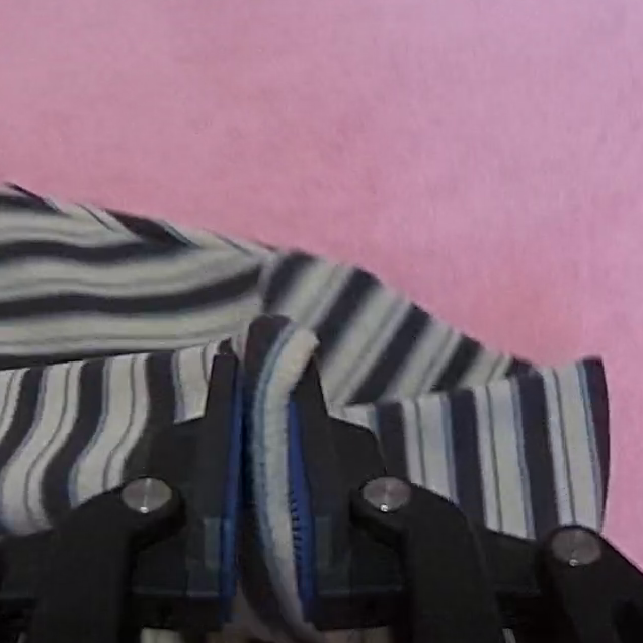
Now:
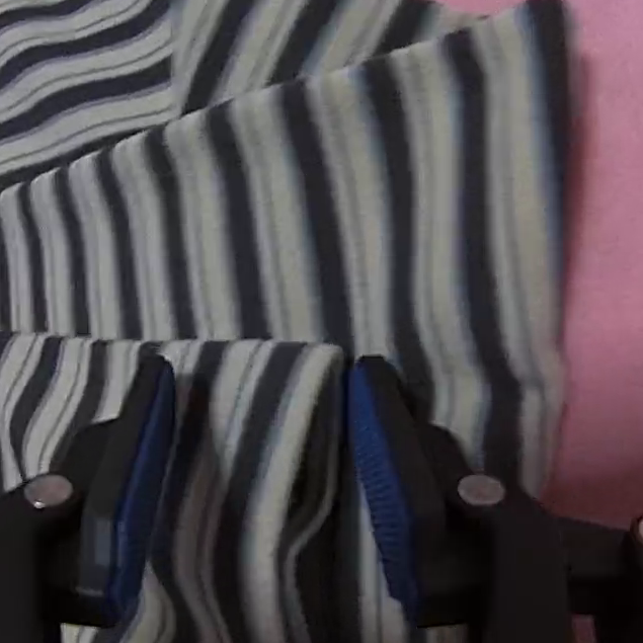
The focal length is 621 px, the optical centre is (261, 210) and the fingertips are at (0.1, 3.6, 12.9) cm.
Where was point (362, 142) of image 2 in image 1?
[440, 457]
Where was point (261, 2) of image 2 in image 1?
[354, 325]
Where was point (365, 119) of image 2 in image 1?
[445, 440]
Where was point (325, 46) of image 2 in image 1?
[405, 372]
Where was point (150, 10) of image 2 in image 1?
[207, 291]
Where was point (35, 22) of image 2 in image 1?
[66, 263]
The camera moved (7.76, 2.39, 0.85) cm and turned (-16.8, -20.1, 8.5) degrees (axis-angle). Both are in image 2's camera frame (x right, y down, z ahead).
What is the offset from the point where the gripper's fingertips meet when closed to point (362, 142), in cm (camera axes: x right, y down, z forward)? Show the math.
Match in image 1: (440, 457)
Lens distortion: large, but it mostly cancels out here
With the camera's turn undone = (440, 457) rotated by (16.8, 20.1, -8.5) degrees = (719, 239)
Shift in x = 719 - 362 = 357 px
Pixels from centre = 719 - 261 = 458 px
Depth = (focal length * move right - pixels from centre * move ahead) / shift = (621 * 7.76 - 458 * 0.85) / 357 = (4818.96 - 389.3) / 357 = 4429.66 / 357 = 12.4 cm
Right of the camera = (x - centre x) * depth / focal length = (362 - 261) * 12.4 / 621 = 2.0 cm
Down from the camera = (y - centre y) * depth / focal length = (142 - 210) * 12.4 / 621 = -1.4 cm
Offset = (right, down, depth) - fingertips = (2.0, -1.4, 12.4) - (0.1, 3.6, 12.9) = (1.9, -5.0, -0.5) cm
Between the fingers? no
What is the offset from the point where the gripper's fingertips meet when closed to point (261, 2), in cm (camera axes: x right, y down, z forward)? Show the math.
Match in image 1: (354, 325)
Lens distortion: small
With the camera's turn undone = (354, 325) rotated by (16.8, 20.1, -8.5) degrees = (603, 108)
Shift in x = 603 - 261 = 342 px
Pixels from centre = 603 - 261 = 342 px
Depth = (focal length * move right - pixels from centre * move ahead) / shift = (621 * 7.76 - 342 * 0.85) / 342 = (4818.96 - 290.7) / 342 = 4528.26 / 342 = 13.2 cm
Right of the camera ~ 0.0 cm
Down from the camera ~ -4.6 cm
Offset = (right, down, depth) - fingertips = (0.0, -4.6, 13.2) - (0.1, 3.6, 12.9) = (-0.1, -8.2, 0.3) cm
Between the fingers? no
